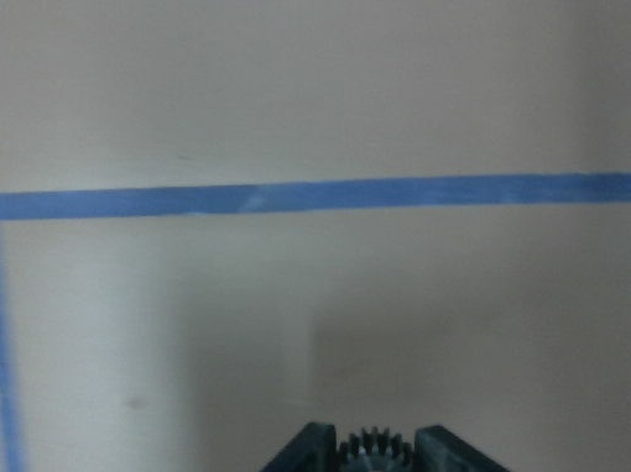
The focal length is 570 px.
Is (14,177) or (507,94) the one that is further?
(14,177)

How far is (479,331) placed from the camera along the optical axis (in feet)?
0.651

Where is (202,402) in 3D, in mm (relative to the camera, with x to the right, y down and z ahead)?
(-42, 61, 212)

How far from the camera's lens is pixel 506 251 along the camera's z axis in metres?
0.195

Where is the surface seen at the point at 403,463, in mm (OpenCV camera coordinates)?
(20, 52, 130)

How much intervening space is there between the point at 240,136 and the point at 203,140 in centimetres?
1.3

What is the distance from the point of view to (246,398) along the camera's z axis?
0.210m

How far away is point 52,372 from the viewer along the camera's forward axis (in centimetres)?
21.7

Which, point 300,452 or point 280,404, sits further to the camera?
point 280,404

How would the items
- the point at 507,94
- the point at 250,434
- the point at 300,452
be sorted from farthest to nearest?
the point at 250,434 > the point at 507,94 > the point at 300,452

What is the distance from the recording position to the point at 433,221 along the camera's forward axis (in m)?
0.197

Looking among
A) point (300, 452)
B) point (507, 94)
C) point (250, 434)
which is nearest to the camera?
point (300, 452)

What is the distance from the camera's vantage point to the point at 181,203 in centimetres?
20.6

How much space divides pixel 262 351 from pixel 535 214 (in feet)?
0.349

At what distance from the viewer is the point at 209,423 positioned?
212 mm

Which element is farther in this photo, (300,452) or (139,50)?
(139,50)

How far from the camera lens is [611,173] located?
0.621ft

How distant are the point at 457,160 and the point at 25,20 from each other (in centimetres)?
16.0

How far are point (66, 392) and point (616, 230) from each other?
206 mm

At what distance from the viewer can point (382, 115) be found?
196 millimetres

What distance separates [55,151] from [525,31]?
16.8 cm

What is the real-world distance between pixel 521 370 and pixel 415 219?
6.4 cm

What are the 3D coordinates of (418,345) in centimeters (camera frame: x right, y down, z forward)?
(3.6, 3.9, 20.1)
